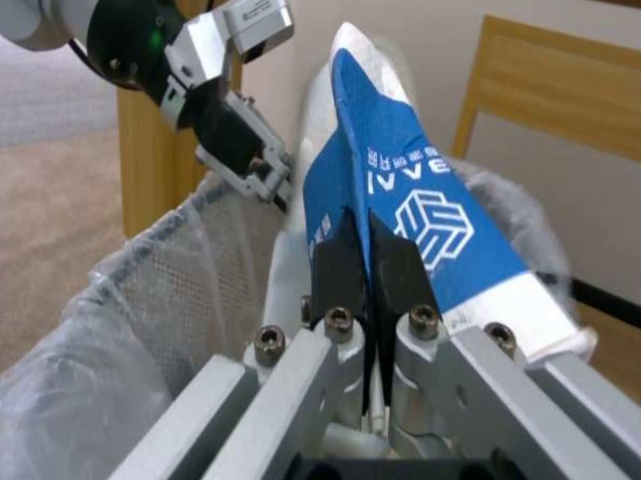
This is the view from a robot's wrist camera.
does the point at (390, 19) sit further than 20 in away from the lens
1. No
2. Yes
2. Yes
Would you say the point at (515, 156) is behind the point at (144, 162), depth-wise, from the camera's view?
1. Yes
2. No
1. Yes
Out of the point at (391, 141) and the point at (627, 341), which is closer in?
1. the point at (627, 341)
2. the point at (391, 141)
2. the point at (391, 141)
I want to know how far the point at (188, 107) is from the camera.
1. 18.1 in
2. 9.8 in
2. 9.8 in
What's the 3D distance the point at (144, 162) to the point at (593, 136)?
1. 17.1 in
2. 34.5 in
2. 34.5 in
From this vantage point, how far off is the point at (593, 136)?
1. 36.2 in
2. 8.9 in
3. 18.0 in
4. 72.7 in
3. 18.0 in
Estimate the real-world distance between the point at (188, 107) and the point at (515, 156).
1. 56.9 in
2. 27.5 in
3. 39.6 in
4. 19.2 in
3. 39.6 in
